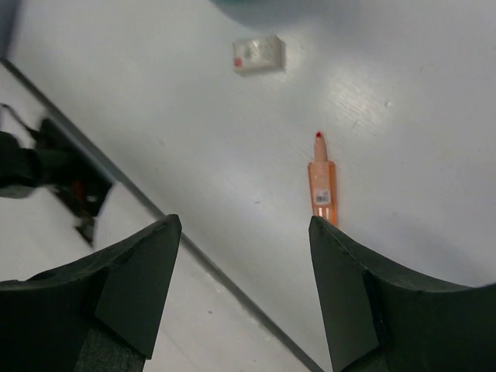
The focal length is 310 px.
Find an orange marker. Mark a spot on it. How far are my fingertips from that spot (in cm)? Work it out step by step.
Where the fingertips would meet: pixel (242, 222), depth ≈ 14.9 cm
Orange marker: pixel (321, 170), depth ≈ 31.7 cm
Ahead = object depth − fingertip depth = 31.7 − 14.9 = 16.8 cm
Right of the fingertips ≈ 7.5 cm
Down from the fingertips ≈ -3.3 cm
Distance = √(ahead² + right² + down²) = √(16.8² + 7.5² + (-3.3)²) = 18.7 cm
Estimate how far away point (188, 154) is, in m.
0.41
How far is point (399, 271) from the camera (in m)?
0.08
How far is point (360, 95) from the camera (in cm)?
30.2
